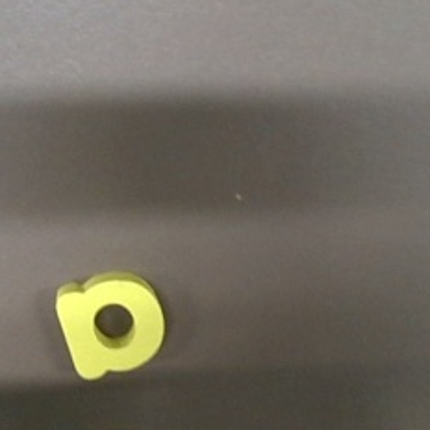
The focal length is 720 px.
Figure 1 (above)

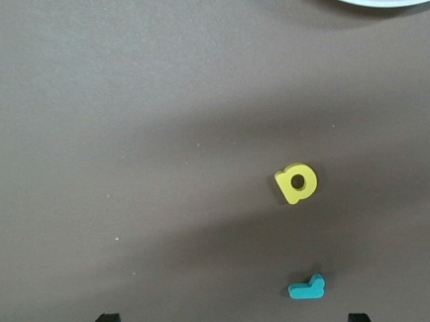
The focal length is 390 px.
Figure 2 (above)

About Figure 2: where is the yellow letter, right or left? right
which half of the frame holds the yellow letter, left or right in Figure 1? left
